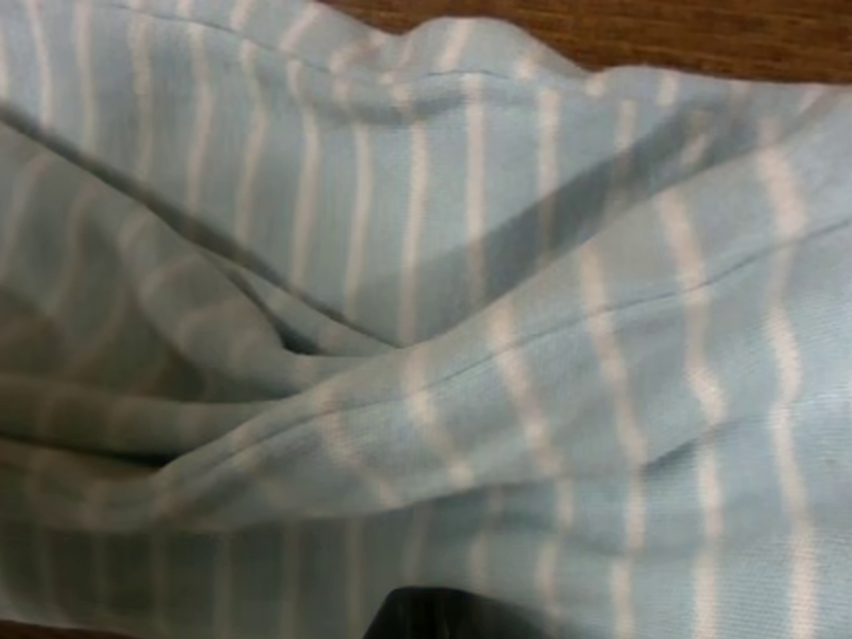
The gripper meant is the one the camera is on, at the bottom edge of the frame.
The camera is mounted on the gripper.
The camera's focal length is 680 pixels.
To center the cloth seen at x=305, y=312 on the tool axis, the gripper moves 2.0 cm left and 3.7 cm up.
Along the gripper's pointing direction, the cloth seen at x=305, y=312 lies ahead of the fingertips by 2.5 cm.
